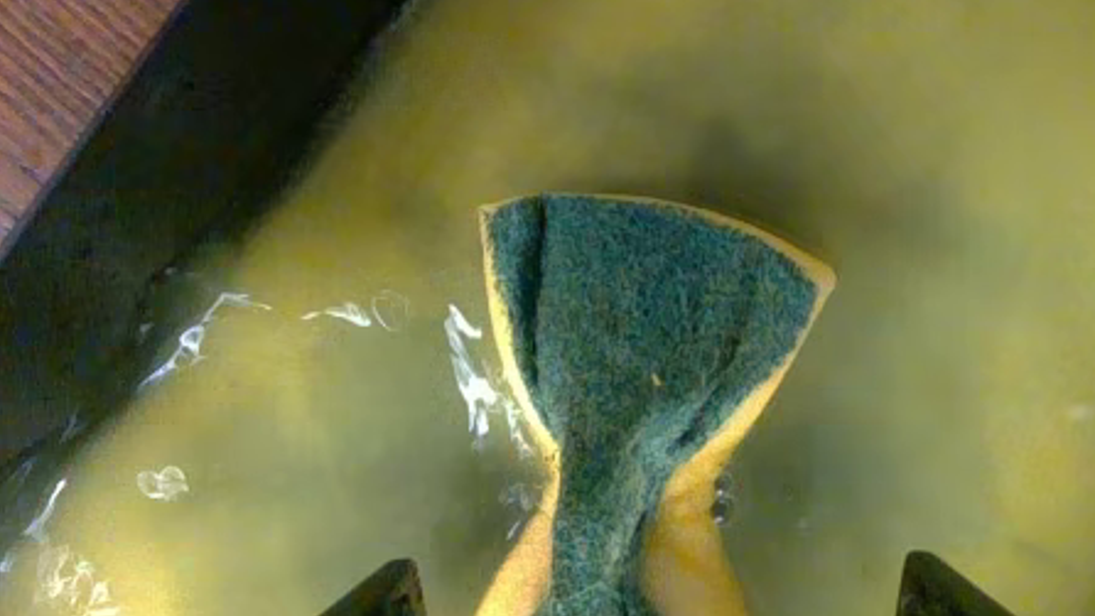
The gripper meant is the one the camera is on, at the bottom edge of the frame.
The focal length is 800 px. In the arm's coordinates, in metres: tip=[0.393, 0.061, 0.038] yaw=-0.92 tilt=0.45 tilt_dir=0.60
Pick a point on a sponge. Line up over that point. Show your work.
Sponge: pixel (656, 303)
Where the gripper would land: (655, 512)
Offset right in the picture ≈ -0.001 m
Offset up in the picture ≈ 0.036 m
Picture right, in the arm's axes = (cos(yaw), sin(yaw)) = (cos(-0.92), sin(-0.92)) = (0.606, -0.796)
Picture up, in the arm's axes = (-sin(yaw), cos(yaw)) = (0.796, 0.606)
Move = offset right × picture right + offset up × picture up = -0.001 × (0.606, -0.796) + 0.036 × (0.796, 0.606) = (0.028, 0.023) m
Target = tip + move = (0.393, 0.061) + (0.028, 0.023) = (0.421, 0.084) m
Distance to move = √(0.028² + 0.023²) = 0.036 m
Already lined up (within 0.02 m)? 0.036 ≥ 0.02, so no
